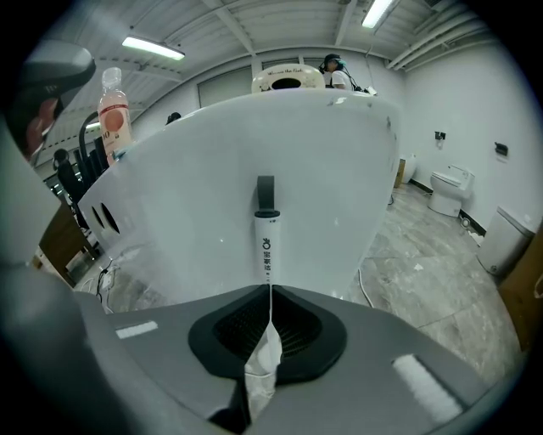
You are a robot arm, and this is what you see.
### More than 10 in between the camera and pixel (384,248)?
Yes

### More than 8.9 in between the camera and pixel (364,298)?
Yes

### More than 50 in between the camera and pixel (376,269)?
No

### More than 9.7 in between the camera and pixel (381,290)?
Yes

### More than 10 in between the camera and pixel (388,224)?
Yes

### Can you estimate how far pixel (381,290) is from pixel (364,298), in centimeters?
A straight line from pixel (364,298) to pixel (381,290) would be 9.4 cm long.

